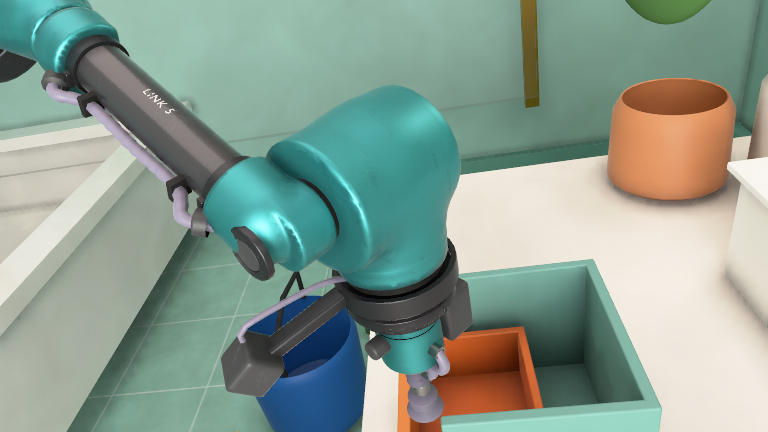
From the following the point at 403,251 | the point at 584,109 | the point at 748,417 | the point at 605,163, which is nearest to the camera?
the point at 403,251

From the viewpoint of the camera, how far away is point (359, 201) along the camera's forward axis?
0.747 ft

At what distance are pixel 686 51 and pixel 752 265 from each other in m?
2.175

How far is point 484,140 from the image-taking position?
2.720m

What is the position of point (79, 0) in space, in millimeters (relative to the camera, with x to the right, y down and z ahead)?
(-162, -115, 295)

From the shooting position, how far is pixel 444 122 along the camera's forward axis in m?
0.262

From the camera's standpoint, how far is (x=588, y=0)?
7.727 ft

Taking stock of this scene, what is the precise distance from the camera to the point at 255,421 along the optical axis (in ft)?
5.834

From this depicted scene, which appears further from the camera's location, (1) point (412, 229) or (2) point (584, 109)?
(2) point (584, 109)

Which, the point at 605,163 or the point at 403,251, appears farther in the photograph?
the point at 605,163

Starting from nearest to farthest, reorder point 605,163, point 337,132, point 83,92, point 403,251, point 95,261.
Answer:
point 337,132
point 403,251
point 83,92
point 605,163
point 95,261

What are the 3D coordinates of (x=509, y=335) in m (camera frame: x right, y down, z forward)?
(0.129, 0.123, 0.570)

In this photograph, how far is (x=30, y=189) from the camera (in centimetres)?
282.4

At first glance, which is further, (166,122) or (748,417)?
(748,417)

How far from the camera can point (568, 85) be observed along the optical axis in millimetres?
2556

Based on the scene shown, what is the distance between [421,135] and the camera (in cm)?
25.1

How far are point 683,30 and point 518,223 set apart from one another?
2.040 m

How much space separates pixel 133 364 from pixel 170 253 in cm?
47.8

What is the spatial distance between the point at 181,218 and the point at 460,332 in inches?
7.31

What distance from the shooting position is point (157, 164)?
10.12 inches

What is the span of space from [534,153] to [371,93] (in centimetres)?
255.8

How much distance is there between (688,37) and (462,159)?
1116 mm

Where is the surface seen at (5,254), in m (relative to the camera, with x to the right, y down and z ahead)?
(-1.704, 0.173, 2.501)
